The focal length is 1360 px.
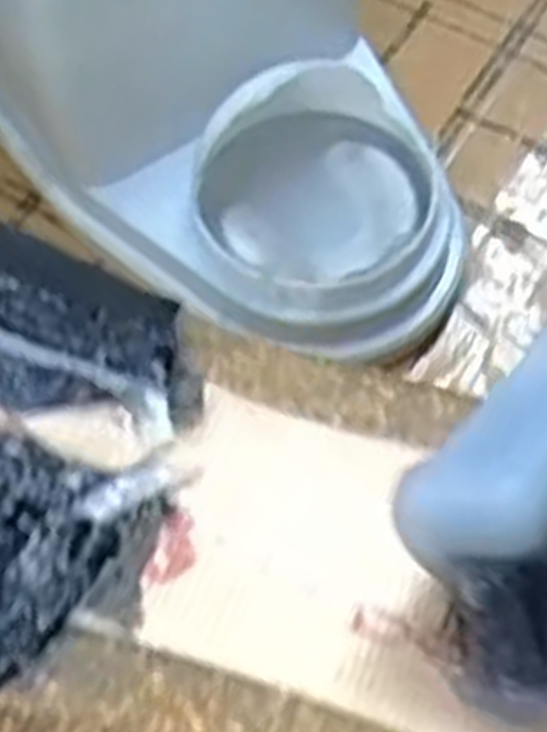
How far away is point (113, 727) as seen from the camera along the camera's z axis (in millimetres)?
112

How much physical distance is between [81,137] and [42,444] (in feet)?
0.816

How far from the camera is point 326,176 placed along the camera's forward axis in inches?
15.19

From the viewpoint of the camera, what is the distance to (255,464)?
5.25 inches

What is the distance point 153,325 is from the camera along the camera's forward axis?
0.139 meters

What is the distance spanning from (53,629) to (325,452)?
0.035 meters

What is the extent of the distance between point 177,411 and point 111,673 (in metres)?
0.028

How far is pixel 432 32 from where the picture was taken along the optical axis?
0.441m

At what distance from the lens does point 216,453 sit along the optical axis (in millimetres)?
132

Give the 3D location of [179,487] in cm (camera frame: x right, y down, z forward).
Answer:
(-0.9, 1.1, 12.8)

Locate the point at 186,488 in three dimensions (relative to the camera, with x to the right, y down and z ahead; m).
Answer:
(-0.008, 0.011, 0.128)

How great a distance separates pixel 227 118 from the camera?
351 mm

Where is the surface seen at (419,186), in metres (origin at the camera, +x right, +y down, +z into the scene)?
(0.041, -0.049, 0.375)

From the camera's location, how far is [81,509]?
12.2cm

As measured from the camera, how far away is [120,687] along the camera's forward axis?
114 mm

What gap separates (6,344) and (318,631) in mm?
40
